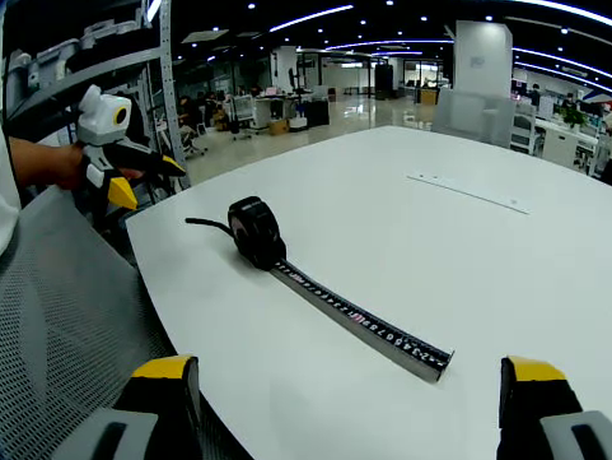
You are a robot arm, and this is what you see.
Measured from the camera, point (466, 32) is 3561 mm away.
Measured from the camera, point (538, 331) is 201 mm away.
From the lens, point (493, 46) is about 3383 mm away.
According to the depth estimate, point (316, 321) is 277 mm from the camera.
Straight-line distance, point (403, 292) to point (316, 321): 109 mm.
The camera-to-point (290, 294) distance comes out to 317 mm.
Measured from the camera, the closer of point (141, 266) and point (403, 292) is point (403, 292).
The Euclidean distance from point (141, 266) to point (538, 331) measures 575 mm.
